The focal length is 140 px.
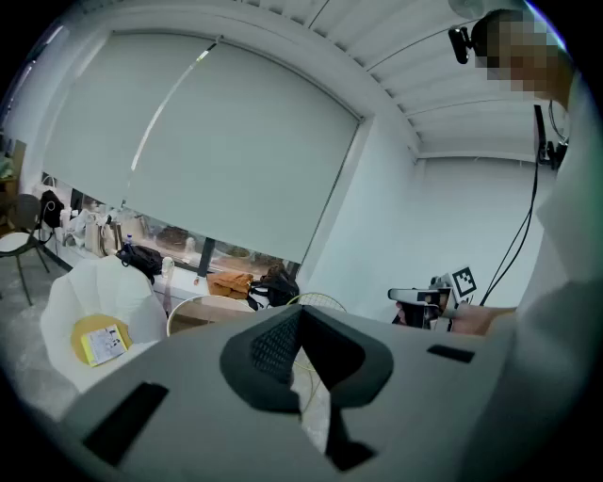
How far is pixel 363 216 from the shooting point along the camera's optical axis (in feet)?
4.391

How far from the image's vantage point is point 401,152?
1.427 metres

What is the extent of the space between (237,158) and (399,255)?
2035 mm

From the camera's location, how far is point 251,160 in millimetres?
1021

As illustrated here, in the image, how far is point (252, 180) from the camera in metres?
1.066

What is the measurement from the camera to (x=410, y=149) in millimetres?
1505

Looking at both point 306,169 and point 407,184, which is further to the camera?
point 407,184

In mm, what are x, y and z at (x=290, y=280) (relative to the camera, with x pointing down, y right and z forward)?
(399, -100, 1335)

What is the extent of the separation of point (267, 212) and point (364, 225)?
37.31 inches

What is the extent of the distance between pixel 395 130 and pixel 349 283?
6.346 ft

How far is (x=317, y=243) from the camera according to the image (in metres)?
1.336

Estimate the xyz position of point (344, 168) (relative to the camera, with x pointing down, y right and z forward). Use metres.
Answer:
(-0.727, 0.444, 1.344)

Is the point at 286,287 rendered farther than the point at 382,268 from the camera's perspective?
No

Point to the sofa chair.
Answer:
[95, 293]

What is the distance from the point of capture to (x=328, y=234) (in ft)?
4.125

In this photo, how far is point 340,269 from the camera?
53.80 inches

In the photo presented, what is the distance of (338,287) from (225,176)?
4.775 ft

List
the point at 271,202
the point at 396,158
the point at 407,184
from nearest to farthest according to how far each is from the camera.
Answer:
the point at 271,202, the point at 396,158, the point at 407,184
